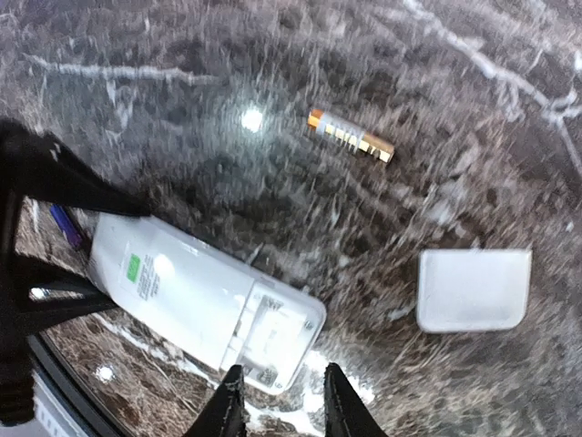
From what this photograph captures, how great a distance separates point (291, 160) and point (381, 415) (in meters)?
0.142

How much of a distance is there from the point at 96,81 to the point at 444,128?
23.4cm

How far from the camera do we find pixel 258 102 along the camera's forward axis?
15.7cm

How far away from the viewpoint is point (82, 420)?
0.188 metres

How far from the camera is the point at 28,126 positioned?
20.8 centimetres

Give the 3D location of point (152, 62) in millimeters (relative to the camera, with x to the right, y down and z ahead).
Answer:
(-91, -103, 174)

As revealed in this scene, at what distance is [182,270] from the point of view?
0.145 metres

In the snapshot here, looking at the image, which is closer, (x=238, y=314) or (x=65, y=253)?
(x=238, y=314)

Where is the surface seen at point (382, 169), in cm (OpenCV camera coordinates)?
(4.3, -2.3, 14.3)

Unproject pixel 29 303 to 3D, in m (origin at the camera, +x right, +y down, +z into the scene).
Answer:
(-0.130, 0.043, 0.114)

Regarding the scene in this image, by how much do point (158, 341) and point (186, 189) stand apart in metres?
0.094

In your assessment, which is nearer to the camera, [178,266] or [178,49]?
[178,266]

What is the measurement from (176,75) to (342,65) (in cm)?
10.0

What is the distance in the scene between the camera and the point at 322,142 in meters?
0.149

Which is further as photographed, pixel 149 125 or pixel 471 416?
pixel 149 125

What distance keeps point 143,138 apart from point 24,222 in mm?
156

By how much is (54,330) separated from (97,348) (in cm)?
5.8

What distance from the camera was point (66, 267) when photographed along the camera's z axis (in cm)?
18.9

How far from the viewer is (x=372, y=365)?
141 mm

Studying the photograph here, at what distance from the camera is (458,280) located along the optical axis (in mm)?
130

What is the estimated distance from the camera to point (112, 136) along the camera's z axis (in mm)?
180
